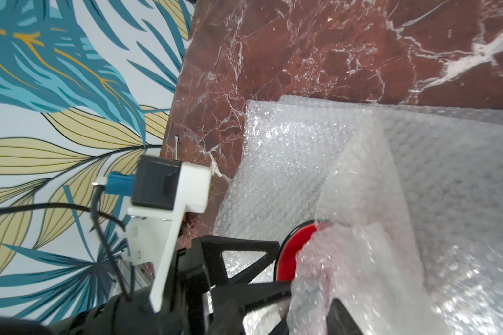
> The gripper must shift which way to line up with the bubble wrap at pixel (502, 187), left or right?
right
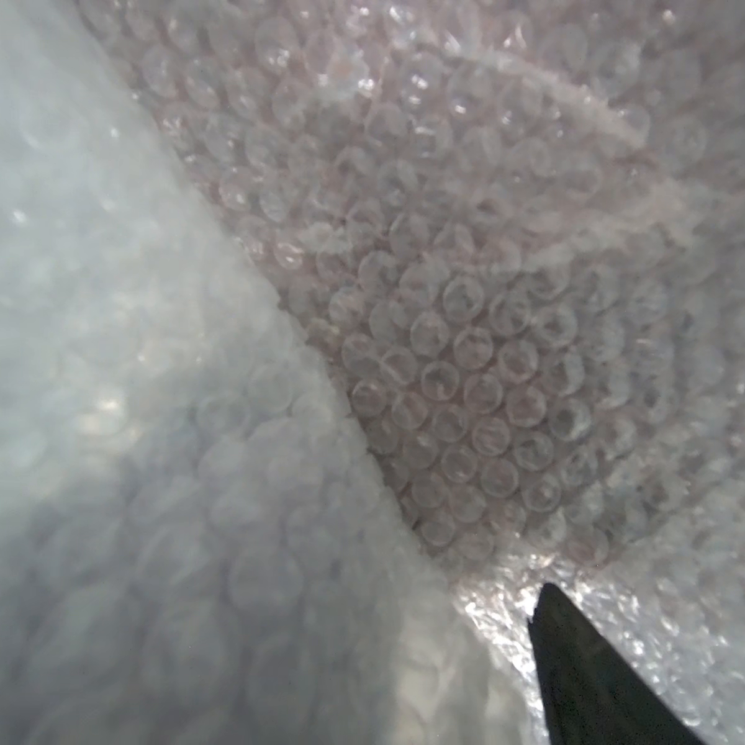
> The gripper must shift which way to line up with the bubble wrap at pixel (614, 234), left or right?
right
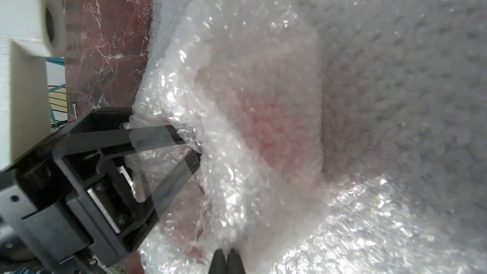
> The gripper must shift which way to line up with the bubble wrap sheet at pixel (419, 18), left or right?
right
